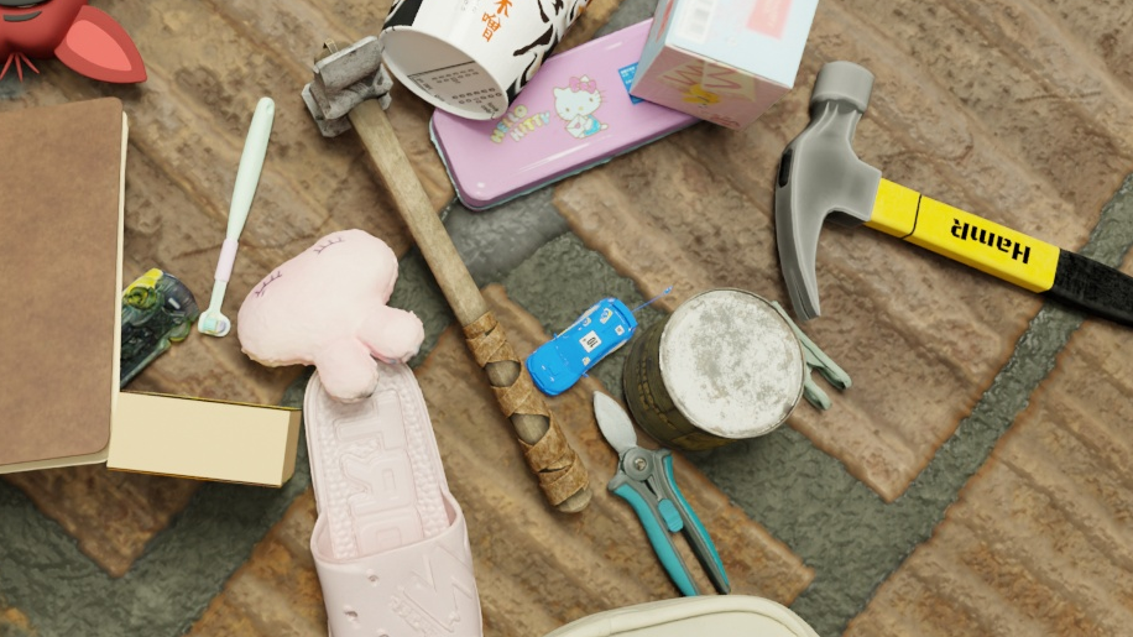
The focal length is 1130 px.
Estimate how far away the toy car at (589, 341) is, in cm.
70.1
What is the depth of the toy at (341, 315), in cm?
68.3
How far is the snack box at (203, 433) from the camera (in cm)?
64.3
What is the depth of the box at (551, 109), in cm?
73.4
